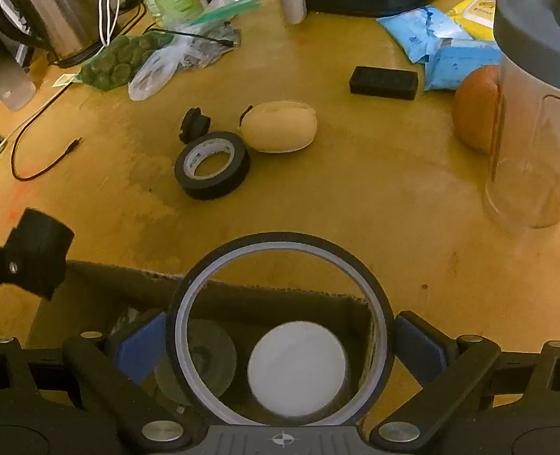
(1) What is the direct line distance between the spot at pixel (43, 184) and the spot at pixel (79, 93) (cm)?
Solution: It comes to 19.8 cm.
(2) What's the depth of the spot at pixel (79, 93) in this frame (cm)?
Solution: Depth: 57.7 cm.
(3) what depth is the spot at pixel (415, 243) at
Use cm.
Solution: Close to 29.5 cm.
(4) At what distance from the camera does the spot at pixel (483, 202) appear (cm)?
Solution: The spot at pixel (483, 202) sits about 29.5 cm away.
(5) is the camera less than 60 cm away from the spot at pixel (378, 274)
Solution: yes
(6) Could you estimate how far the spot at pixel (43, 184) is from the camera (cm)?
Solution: 46.6 cm, roughly.
